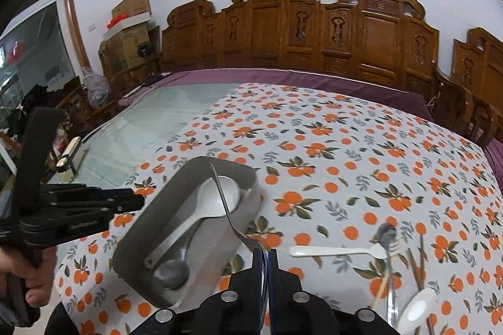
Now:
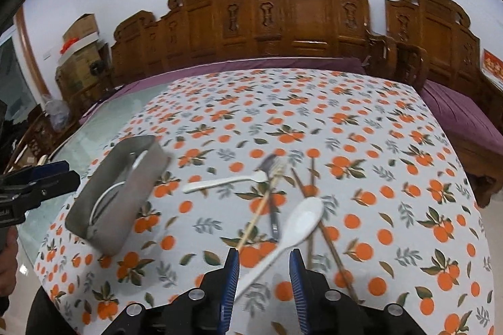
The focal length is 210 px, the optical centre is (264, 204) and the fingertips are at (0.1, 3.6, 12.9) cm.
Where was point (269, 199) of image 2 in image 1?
[388, 281]
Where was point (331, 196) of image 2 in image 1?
[435, 282]
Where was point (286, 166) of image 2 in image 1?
[400, 242]
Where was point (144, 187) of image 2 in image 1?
[234, 233]
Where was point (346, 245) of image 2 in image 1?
[440, 331]
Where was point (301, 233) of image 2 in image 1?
[413, 322]
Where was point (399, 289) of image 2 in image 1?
out of view
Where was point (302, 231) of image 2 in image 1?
[414, 320]
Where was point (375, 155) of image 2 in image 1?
[464, 236]
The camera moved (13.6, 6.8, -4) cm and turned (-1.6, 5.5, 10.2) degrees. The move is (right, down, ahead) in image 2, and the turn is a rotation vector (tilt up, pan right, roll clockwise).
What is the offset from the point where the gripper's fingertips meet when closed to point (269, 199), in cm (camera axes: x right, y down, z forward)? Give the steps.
Match in image 1: (388, 281)
Lens distortion: too large to triangulate
Depth by eye ~ 26.7 cm
Right of the camera = (x - centre x) * depth / focal length = (269 - 264) * 26.7 / 210 = 0.6 cm
Down from the camera = (y - centre y) * depth / focal length = (199 - 204) * 26.7 / 210 = -0.6 cm
From the fingertips = (right, down, depth) - fingertips = (0.6, -0.6, 26.7) - (0.1, 3.6, 12.9) = (0.5, -4.2, 13.8) cm
Between the fingers? no
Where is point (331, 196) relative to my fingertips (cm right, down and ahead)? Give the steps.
Match in image 1: (435, 282)
Lens distortion: too large to triangulate
Depth by eye ~ 25.7 cm
Right of the camera ~ 8.6 cm
Down from the camera ~ -0.9 cm
From the fingertips = (right, down, depth) - fingertips = (8.6, -0.9, 25.7) - (0.1, 3.6, 12.9) = (8.5, -4.5, 12.8) cm
Between the fingers? no
